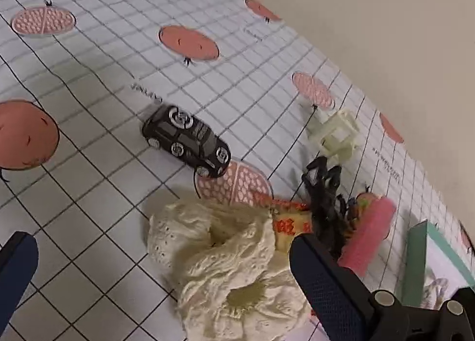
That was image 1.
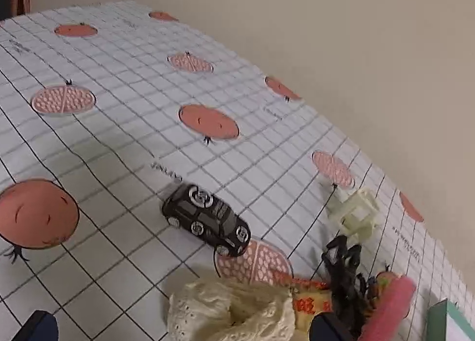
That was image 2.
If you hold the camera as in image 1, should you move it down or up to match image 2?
up

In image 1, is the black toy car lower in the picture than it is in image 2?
no

